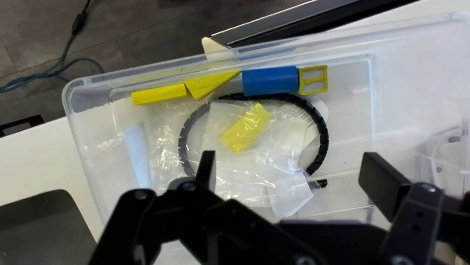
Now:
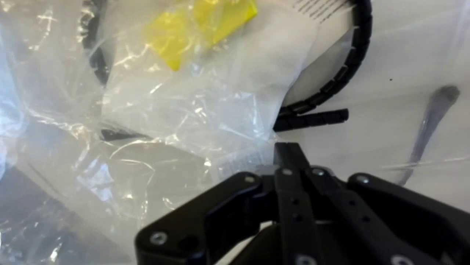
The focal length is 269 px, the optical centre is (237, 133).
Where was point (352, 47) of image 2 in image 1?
[320, 144]
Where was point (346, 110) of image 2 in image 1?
[325, 180]
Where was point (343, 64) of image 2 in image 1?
[317, 153]
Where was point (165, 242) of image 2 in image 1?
on the gripper
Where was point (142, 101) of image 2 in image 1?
hidden
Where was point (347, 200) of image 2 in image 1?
on the gripper
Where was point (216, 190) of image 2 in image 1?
on the gripper
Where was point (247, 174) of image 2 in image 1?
on the gripper
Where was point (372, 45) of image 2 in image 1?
[332, 144]
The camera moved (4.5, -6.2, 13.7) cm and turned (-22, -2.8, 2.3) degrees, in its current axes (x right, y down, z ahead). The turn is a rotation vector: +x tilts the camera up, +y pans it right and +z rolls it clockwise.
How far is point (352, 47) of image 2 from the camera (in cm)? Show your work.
Same point in image 1: (320, 144)
Lens distortion: small
Corrected for the turn = (320, 144) rotated by (22, 2.8, -2.3) degrees = (339, 32)
Parallax in y = 32 - 47 = -15 px
Pixels from centre = 32 - 133 = -101 px
Depth = (focal length * move down - pixels from centre * move ahead) / parallax = (269 * (-6.2) - (-101) * 13.7) / (-15) = (-1667.8 - (-1383.7)) / (-15) = -284.1 / (-15) = 18.9 cm
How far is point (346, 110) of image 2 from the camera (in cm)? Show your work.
Same point in image 1: (325, 180)
Lens distortion: small
Corrected for the turn = (325, 180) rotated by (22, 2.8, -2.3) degrees = (341, 71)
Parallax in y = 71 - 110 = -39 px
Pixels from centre = 71 - 133 = -62 px
Depth = (focal length * move down - pixels from centre * move ahead) / parallax = (269 * (-6.2) - (-62) * 13.7) / (-39) = (-1667.8 - (-849.4)) / (-39) = -818.4 / (-39) = 21.0 cm
